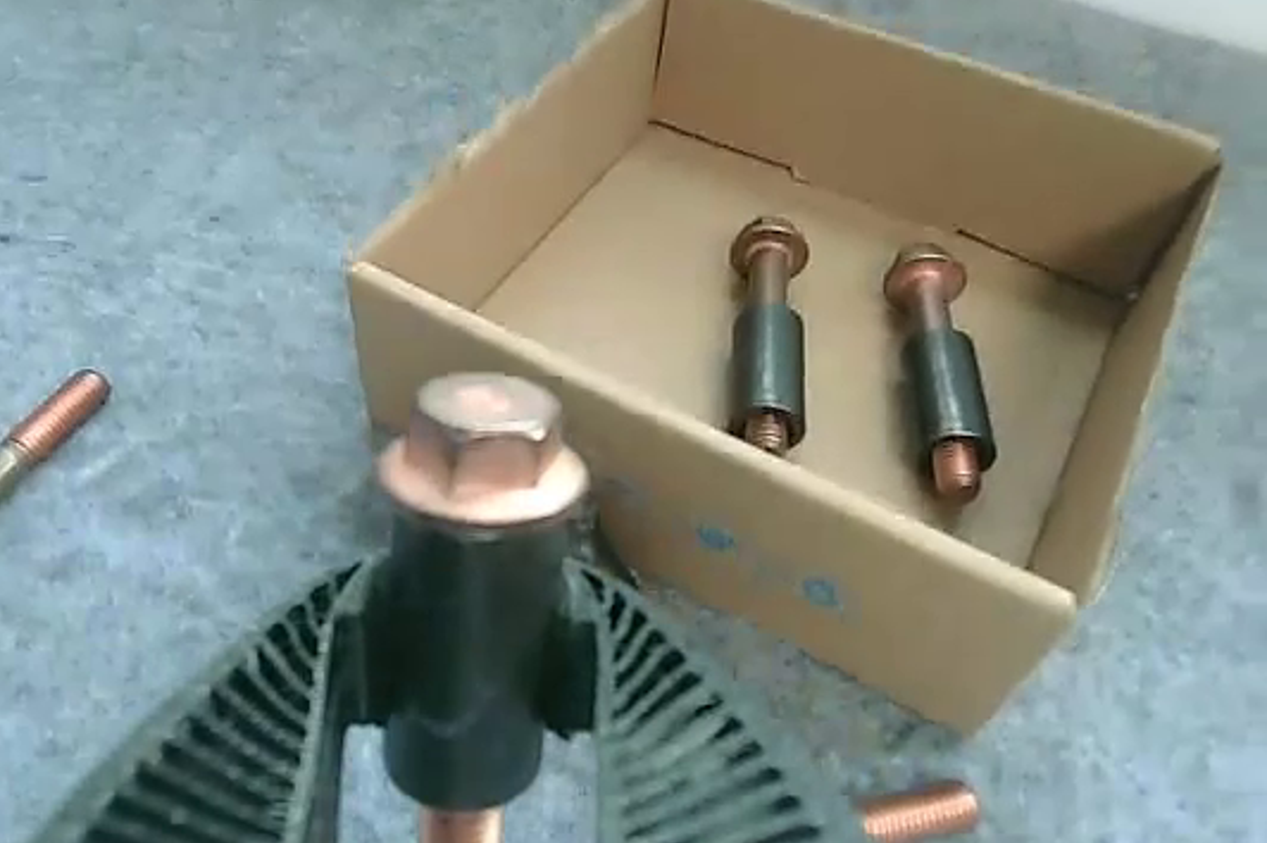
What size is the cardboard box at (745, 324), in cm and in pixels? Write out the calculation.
Actual size ≈ 16.0 cm
Edges: (399, 214), (1134, 448)
Size in pixels = sqrt((1134 - 399)^2 + (448 - 214)^2) = 771 px
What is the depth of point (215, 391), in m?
0.272
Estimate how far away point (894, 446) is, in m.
0.265
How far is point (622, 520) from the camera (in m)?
0.233
